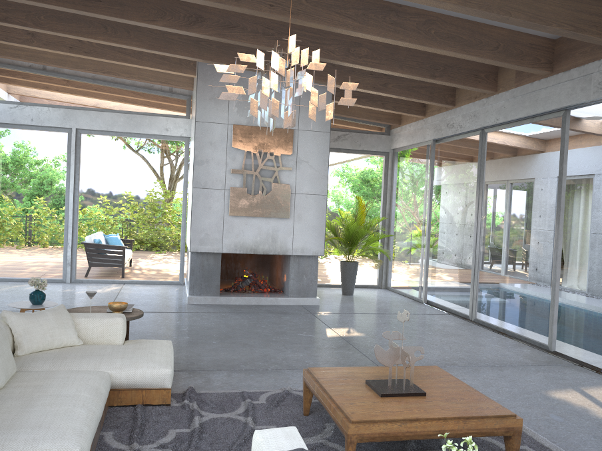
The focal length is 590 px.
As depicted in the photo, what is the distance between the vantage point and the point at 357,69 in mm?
8513

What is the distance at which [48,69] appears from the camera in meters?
10.2

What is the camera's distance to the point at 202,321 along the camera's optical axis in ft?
24.5

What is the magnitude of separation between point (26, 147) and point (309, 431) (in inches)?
328

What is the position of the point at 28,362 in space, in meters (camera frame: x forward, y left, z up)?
(4.16, 1.90, -0.96)

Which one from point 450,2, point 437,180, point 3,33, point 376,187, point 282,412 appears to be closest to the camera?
point 282,412

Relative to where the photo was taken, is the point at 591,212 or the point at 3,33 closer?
the point at 3,33

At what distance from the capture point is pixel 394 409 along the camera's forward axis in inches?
133

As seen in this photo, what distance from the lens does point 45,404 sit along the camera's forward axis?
329cm

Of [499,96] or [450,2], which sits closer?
[450,2]

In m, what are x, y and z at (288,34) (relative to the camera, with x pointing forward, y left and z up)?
(7.09, 0.15, 2.29)

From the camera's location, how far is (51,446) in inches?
112

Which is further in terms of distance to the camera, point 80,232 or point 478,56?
point 80,232

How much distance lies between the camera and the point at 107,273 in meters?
10.5

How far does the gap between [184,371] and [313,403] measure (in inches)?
53.9

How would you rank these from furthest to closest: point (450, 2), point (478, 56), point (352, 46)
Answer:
point (352, 46) > point (478, 56) > point (450, 2)

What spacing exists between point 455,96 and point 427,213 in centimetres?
201

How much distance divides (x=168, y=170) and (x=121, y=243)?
1539 millimetres

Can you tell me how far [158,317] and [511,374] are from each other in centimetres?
433

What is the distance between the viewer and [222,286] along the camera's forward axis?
10.0 m

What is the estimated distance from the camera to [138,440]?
360cm

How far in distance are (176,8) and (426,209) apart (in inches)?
205

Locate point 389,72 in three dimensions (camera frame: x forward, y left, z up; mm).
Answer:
(7454, -1116, 1932)
